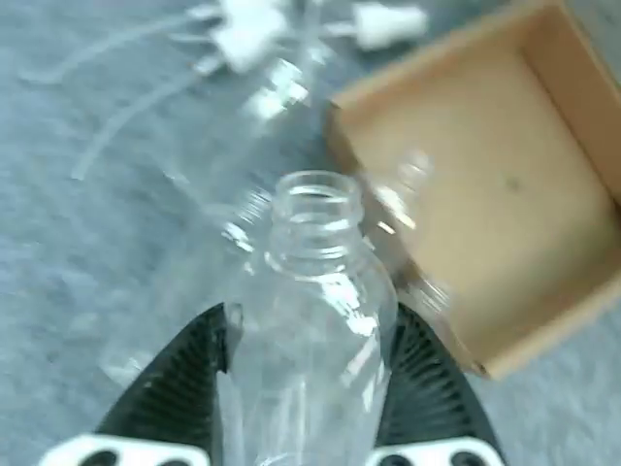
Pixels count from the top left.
Which one is farther, camera-wise: the spot at (x=429, y=399) or the spot at (x=59, y=258)?
1) the spot at (x=429, y=399)
2) the spot at (x=59, y=258)

2

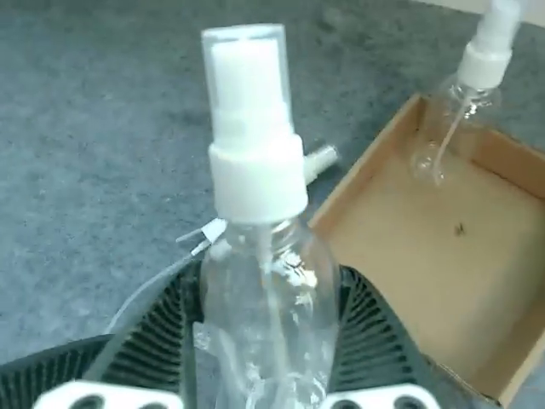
Which one is farther, camera-wise: the spot at (x=13, y=129) or the spot at (x=150, y=249)?
1) the spot at (x=13, y=129)
2) the spot at (x=150, y=249)

1

